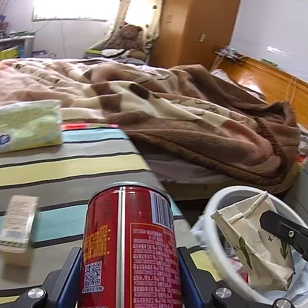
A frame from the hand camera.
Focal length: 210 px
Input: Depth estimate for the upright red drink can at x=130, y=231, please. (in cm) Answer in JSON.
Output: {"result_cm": 8.7}
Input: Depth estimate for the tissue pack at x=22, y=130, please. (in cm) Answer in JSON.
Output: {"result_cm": 30.6}
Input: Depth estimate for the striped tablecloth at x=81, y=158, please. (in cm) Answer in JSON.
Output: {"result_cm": 32.8}
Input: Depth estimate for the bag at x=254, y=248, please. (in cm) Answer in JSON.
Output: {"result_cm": 15.4}
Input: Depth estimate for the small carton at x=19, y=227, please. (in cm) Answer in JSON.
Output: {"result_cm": 16.2}
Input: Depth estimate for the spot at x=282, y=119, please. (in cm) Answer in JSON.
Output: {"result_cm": 89.8}
